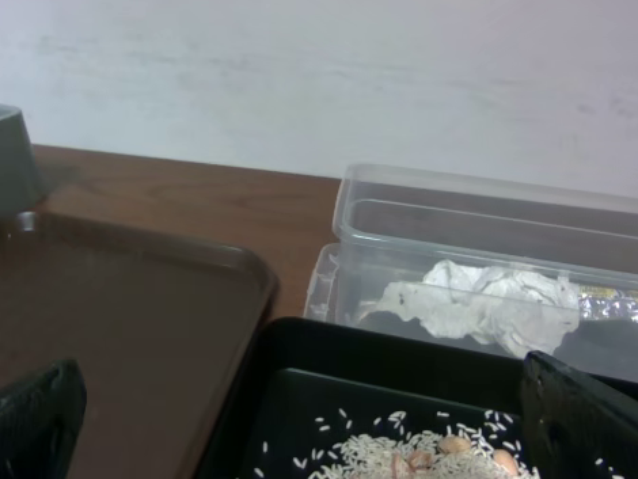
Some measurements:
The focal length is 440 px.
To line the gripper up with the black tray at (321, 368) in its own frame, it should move 1.9 cm right and 14.5 cm down.
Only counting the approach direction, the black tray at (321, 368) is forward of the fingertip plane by 17.2 cm.
